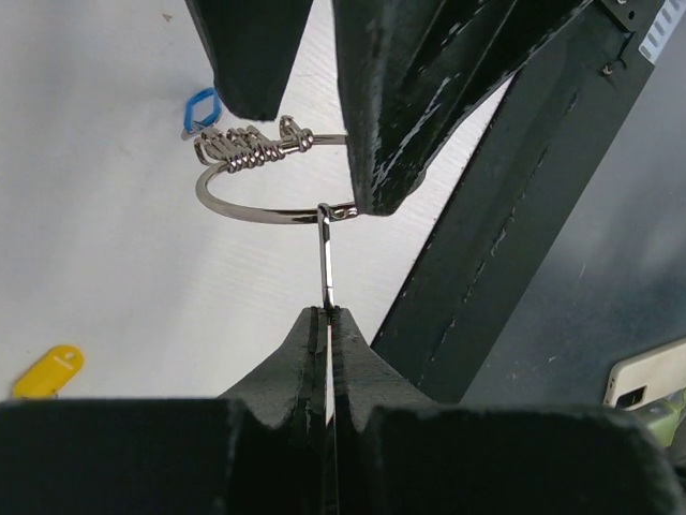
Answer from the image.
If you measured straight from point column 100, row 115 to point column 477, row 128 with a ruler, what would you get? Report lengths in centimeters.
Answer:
Close to 26.1 cm.
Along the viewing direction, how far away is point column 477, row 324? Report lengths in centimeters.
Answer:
43.9 cm or so.
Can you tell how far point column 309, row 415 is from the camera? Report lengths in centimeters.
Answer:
Looks like 7.3 cm.
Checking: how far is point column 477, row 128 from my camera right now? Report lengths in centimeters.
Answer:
36.0 cm from the camera.
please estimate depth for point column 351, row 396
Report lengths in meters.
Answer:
Roughly 0.078 m from the viewpoint.
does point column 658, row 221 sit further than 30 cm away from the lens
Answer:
Yes
